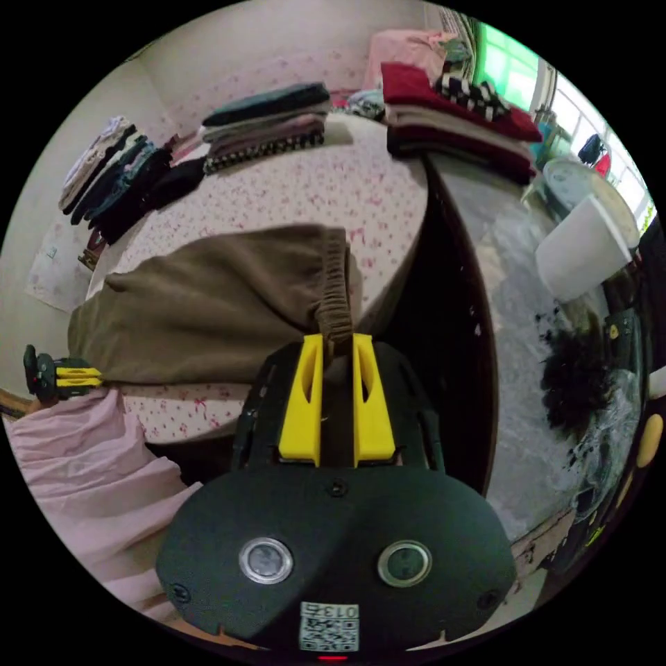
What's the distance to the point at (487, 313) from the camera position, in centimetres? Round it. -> 18 cm
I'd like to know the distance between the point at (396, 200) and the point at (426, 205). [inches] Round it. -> 2 in
